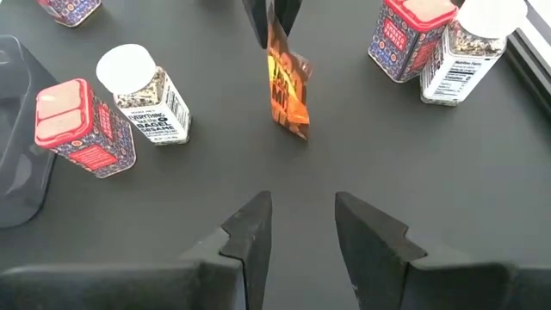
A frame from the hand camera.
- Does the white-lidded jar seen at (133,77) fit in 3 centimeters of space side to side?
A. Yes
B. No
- B.
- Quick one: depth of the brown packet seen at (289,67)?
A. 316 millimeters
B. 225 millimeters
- B.
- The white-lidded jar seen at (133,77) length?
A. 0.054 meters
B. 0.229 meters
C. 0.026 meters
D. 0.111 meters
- D.
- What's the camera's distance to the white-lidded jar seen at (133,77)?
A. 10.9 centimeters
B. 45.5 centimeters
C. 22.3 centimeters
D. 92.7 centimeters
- C.
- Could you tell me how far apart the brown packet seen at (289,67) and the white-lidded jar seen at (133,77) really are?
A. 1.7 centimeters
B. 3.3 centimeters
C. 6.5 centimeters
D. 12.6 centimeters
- D.
